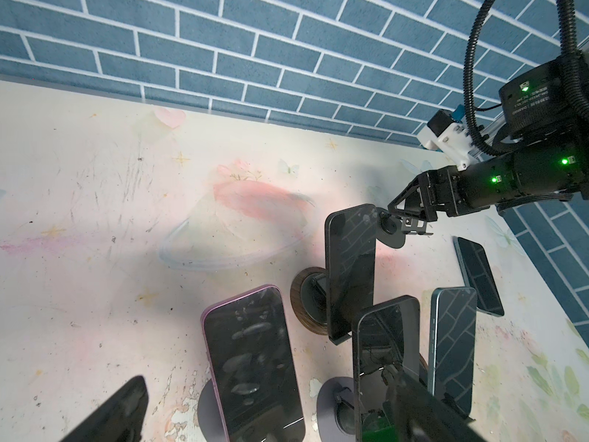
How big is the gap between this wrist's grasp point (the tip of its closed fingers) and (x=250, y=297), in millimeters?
108

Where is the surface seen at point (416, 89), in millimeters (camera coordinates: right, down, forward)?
(266, -270, 613)

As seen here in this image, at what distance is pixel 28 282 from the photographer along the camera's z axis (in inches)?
9.37

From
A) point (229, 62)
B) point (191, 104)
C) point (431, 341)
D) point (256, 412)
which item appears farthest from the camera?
point (191, 104)

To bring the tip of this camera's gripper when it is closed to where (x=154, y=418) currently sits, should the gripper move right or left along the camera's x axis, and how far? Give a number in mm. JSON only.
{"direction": "left", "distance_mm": 131}

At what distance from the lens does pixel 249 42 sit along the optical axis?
17.42 inches

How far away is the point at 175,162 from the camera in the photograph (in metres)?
0.394

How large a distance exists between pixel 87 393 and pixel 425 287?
50.9cm

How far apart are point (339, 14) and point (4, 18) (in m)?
0.495

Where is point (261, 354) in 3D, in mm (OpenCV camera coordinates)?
(-28, 104, 197)

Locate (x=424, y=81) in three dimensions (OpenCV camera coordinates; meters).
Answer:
(0.277, -0.279, 0.601)

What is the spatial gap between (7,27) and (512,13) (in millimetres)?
828

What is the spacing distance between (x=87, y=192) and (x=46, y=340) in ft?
0.590

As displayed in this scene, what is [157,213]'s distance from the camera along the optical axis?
1.106ft

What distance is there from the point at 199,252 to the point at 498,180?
0.382 m

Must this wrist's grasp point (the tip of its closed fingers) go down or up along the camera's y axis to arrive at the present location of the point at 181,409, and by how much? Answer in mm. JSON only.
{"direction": "down", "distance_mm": 127}

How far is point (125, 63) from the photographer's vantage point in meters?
0.414

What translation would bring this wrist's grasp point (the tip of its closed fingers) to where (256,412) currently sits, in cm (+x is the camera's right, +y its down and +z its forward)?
(-2.1, 9.0, 10.3)

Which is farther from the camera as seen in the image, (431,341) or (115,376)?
(431,341)

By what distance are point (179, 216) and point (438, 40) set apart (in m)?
0.567

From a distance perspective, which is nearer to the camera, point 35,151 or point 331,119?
point 35,151

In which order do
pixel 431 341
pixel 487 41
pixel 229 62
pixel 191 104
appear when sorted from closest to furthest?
pixel 431 341 < pixel 229 62 < pixel 191 104 < pixel 487 41

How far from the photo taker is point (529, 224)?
0.699m

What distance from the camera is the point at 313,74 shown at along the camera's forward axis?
519 mm

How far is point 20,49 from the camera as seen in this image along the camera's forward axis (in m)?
0.360

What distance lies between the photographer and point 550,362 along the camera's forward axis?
1.629 ft
